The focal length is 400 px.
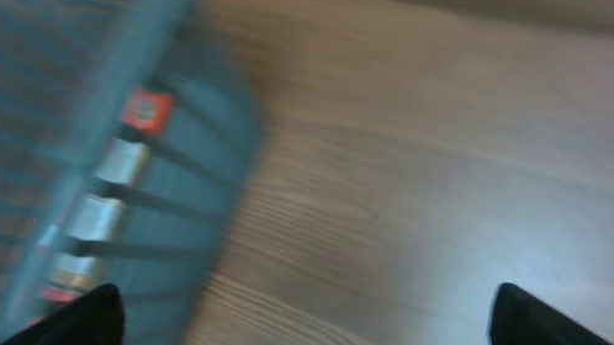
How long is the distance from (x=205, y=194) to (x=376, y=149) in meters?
0.19

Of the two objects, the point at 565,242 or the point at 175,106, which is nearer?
the point at 175,106

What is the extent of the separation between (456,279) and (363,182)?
13.4 centimetres

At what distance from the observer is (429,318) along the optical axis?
39.3 cm

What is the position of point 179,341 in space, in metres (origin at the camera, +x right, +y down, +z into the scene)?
(-0.142, 0.188, 0.443)

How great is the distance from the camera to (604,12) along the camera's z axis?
15.69 inches

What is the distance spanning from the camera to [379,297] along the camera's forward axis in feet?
1.34

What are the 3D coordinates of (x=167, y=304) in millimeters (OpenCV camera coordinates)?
(-137, 129, 390)

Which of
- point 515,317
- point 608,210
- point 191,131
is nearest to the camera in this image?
point 515,317

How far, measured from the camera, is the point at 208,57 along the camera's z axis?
31.5cm

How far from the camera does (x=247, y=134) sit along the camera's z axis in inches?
17.08

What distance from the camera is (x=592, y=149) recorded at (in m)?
0.40

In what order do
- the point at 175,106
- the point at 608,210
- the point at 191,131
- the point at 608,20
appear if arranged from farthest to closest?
the point at 608,20, the point at 608,210, the point at 191,131, the point at 175,106

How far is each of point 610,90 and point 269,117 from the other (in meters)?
0.36

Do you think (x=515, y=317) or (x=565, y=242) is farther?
(x=565, y=242)

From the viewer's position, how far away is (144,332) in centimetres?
36.8

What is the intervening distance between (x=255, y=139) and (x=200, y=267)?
0.15 meters

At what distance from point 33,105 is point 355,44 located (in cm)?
37.1

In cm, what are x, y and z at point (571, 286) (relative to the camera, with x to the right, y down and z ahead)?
(24.4, 10.5, 37.2)

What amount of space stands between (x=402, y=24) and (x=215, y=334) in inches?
16.42

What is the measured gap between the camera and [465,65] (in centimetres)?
44.7

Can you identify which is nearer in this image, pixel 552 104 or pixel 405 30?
pixel 552 104

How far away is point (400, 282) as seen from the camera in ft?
1.33
